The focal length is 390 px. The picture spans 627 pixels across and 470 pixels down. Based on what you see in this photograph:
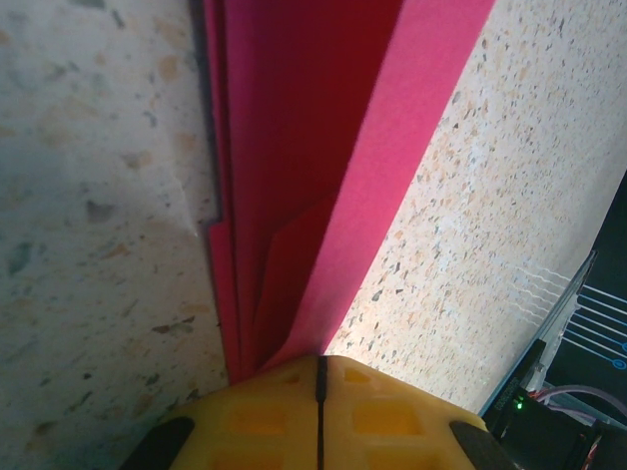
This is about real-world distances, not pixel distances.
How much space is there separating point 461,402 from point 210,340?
23.9cm

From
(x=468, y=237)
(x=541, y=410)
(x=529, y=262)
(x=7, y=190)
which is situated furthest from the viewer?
(x=541, y=410)

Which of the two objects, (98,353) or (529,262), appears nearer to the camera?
(98,353)

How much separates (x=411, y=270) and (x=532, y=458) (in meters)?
0.343

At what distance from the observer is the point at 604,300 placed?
585 mm

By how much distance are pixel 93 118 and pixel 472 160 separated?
0.346 ft

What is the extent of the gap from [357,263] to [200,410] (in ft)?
0.137

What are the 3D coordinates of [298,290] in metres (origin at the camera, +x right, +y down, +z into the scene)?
(-0.003, 0.010, 0.070)

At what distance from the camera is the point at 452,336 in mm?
177

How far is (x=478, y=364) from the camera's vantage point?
0.248 metres

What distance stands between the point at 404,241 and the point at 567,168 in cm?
17.0

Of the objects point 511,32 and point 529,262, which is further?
point 529,262

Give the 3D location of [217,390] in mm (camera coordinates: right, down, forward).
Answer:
(-18, 29, 72)

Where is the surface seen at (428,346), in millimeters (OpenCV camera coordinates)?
(47, 45, 157)

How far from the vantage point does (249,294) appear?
0.217 feet

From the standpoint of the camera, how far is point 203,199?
55mm

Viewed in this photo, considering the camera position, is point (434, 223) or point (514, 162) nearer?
point (434, 223)

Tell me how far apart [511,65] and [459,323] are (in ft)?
0.367

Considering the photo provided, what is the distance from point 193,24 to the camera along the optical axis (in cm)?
4.5

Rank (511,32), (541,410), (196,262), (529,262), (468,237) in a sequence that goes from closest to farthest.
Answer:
(196,262) → (511,32) → (468,237) → (529,262) → (541,410)

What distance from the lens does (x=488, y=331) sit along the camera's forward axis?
0.232 meters

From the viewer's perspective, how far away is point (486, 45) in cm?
9.7

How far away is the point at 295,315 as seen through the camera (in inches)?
2.86
